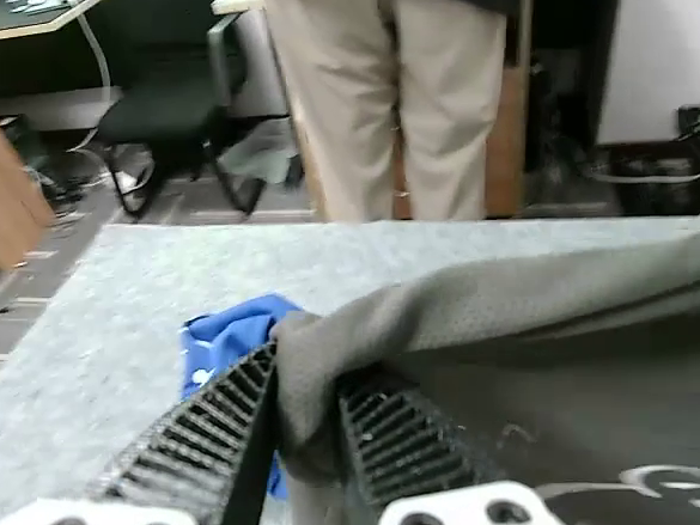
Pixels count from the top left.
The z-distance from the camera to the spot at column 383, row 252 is 59.8 cm.
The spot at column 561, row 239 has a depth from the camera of 54.8 cm.
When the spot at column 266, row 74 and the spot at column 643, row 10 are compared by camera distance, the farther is the spot at column 266, row 74.
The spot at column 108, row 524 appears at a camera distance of 6.9 cm.
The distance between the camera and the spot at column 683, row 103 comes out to 138.0 cm.
